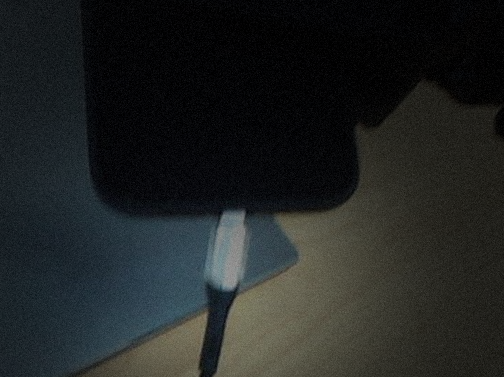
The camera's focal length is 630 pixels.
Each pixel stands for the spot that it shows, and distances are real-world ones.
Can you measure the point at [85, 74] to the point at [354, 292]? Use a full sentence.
The estimated distance from the point at [354, 292] to the point at [85, 74] is 20.7 centimetres.
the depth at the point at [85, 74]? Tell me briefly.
The camera depth at the point at [85, 74] is 18.8 centimetres.
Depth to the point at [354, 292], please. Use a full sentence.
From where the picture was taken, the point at [354, 292] is about 34.4 centimetres away.
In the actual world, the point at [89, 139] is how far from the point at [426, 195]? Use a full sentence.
Measured in 3D, the distance from the point at [89, 139] to the point at [426, 195] is 31.7 centimetres.
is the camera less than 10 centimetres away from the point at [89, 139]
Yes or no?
No
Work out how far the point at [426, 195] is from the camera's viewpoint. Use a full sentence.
In this image, the depth of the point at [426, 195] is roughly 44.9 centimetres.
